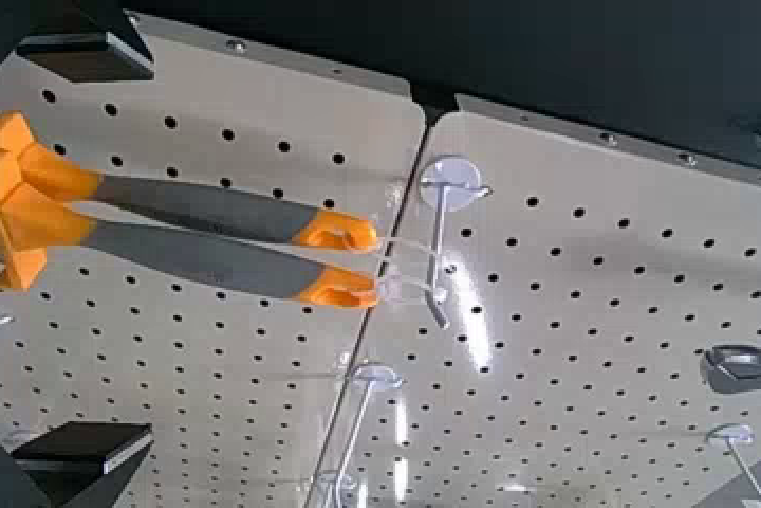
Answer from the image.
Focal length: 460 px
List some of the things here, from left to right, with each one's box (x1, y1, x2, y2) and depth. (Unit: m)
1. gray plastic object: [93, 176, 319, 243], 0.181 m
2. metal pegboard hook: [315, 470, 357, 508], 0.466 m
3. metal pegboard hook: [326, 364, 404, 508], 0.353 m
4. metal pegboard hook: [419, 157, 493, 330], 0.248 m

